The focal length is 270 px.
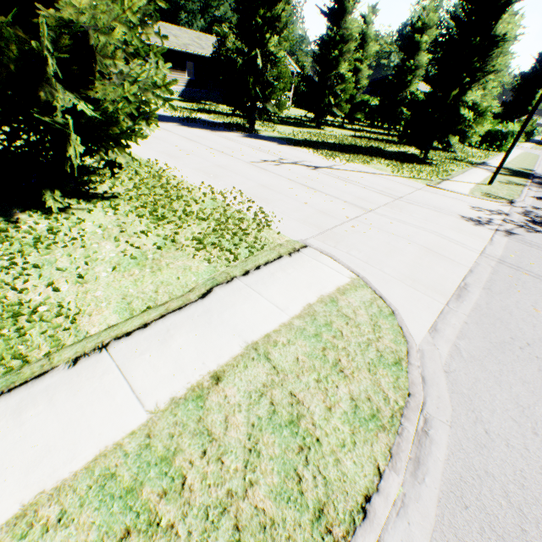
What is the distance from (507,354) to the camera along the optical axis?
14.0 ft

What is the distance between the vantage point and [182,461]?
8.00 ft

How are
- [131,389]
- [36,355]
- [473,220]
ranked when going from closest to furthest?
1. [131,389]
2. [36,355]
3. [473,220]

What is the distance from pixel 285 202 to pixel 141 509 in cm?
760

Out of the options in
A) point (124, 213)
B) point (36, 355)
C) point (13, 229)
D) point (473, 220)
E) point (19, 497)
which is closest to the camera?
point (19, 497)

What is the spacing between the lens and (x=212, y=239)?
19.6 feet

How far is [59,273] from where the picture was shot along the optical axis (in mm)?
4395

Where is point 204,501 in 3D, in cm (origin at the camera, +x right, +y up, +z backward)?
(-55, -190, -224)

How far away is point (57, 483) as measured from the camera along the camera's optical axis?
7.24 feet

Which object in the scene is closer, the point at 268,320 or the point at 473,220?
the point at 268,320

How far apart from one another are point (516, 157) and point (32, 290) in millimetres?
39564

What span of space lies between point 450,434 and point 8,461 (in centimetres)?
434

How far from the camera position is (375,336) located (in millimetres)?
4070

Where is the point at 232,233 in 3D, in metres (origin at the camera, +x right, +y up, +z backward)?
(-0.89, 0.87, -6.25)

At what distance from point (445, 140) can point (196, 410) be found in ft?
67.9

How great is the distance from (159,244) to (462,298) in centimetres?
617

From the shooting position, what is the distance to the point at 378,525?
2268 mm

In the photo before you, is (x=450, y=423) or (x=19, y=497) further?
(x=450, y=423)

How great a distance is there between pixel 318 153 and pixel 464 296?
1248 cm

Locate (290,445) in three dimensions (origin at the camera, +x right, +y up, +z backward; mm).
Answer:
(196, -1725, -2674)

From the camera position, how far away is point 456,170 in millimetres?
17500

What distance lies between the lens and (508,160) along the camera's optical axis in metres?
25.4

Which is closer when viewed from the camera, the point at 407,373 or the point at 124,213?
the point at 407,373
